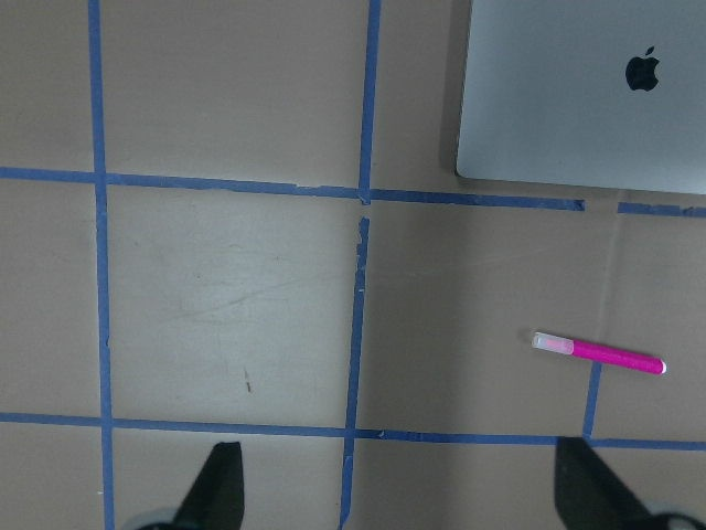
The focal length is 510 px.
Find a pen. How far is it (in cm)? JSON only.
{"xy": [598, 351], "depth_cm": 48.6}
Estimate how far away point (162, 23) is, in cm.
43.0
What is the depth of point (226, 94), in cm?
44.3
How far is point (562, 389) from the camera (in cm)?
50.2
